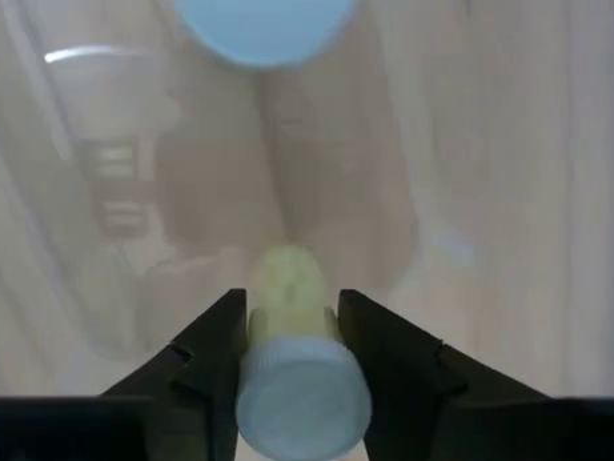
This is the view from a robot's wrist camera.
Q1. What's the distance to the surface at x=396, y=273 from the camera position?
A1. 15.4 cm

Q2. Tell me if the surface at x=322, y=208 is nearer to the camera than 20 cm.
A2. Yes

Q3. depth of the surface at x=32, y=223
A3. 12.6 cm

